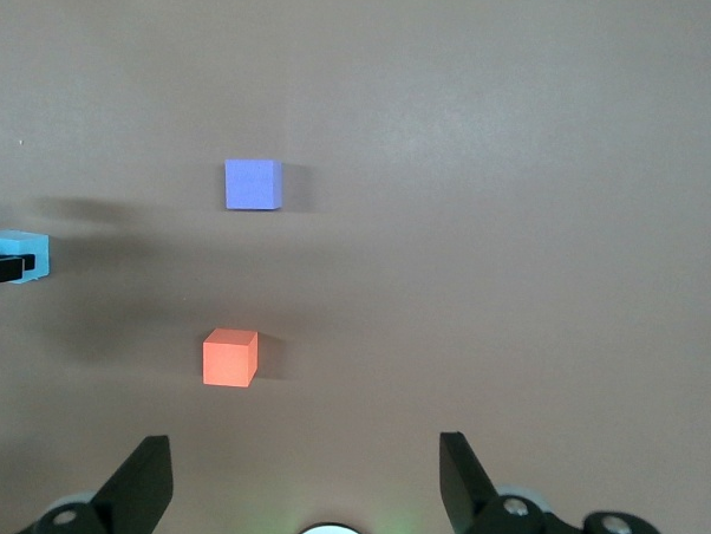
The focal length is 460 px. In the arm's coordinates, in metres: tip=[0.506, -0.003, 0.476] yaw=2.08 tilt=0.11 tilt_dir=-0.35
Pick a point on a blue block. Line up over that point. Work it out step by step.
Blue block: at (253, 181)
Going straight down, the gripper lands at: (354, 252)
Offset right in the image ≈ -0.120 m
Offset up in the image ≈ 0.097 m
Image right, in the arm's axes = (cos(yaw), sin(yaw)) = (cos(2.08), sin(2.08)) = (-0.487, 0.873)
Image up, in the arm's axes = (-sin(yaw), cos(yaw)) = (-0.873, -0.487)
Move = offset right × image right + offset up × image up = -0.120 × (-0.487, 0.873) + 0.097 × (-0.873, -0.487) = (-0.026, -0.152) m
Target = tip + move = (0.506, -0.003) + (-0.026, -0.152) = (0.480, -0.155) m
Distance to move = √((-0.026)² + (-0.152)²) = 0.154 m
Lined up already (within 0.02 m)? 0.154 ≥ 0.02, so no
